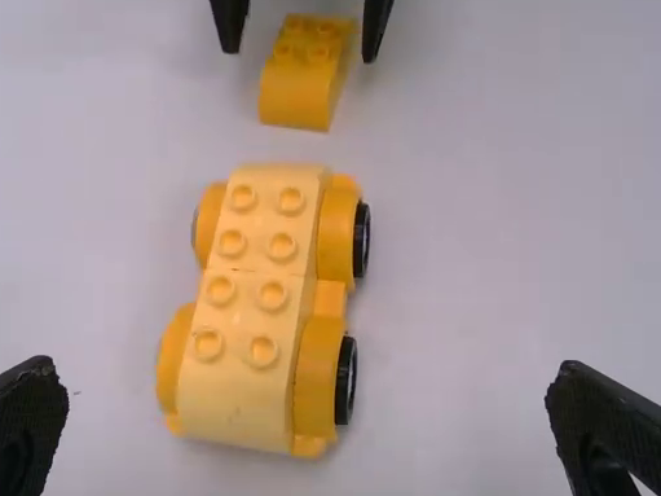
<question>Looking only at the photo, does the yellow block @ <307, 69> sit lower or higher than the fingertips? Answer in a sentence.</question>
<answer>In the photo, the yellow block @ <307, 69> appears higher than the fingertips.</answer>
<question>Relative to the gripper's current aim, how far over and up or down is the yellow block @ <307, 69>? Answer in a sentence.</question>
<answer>You'd go 0.002 meters right and 0.029 meters up.</answer>
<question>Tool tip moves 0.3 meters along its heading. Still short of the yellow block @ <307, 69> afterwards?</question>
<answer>no</answer>
